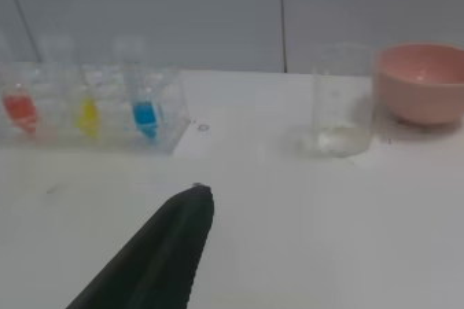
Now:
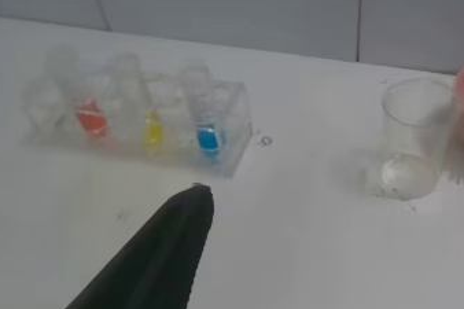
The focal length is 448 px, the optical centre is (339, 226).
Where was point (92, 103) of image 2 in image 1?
[21, 88]
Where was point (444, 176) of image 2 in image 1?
[376, 138]
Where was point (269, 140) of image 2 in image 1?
[206, 127]
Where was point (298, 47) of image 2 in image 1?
[230, 61]
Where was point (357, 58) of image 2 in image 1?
[285, 69]
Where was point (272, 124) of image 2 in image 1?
[209, 115]
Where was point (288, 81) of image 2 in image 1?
[223, 86]
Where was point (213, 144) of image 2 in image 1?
[150, 118]
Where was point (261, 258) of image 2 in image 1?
hidden
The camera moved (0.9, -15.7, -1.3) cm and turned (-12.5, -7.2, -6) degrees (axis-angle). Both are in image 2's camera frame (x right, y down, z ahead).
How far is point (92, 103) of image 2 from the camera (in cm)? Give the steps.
In image 1: (21, 88)
Lens distortion: too large to triangulate
Depth ≈ 50.6 cm
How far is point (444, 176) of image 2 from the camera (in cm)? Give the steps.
In image 1: (376, 138)
Lens distortion: small
With the camera's turn undone = (376, 138) rotated by (12.5, 7.2, 6) degrees = (454, 35)
Shift in y = 35 - 176 = -141 px
Pixels from centre = 35 - 226 = -191 px
Depth = (focal length * move down - pixels from centre * move ahead) / shift = (448 * (-15.7) - (-191) * (-1.3)) / (-141) = (-7033.6 - 248.3) / (-141) = -7281.9 / (-141) = 51.6 cm
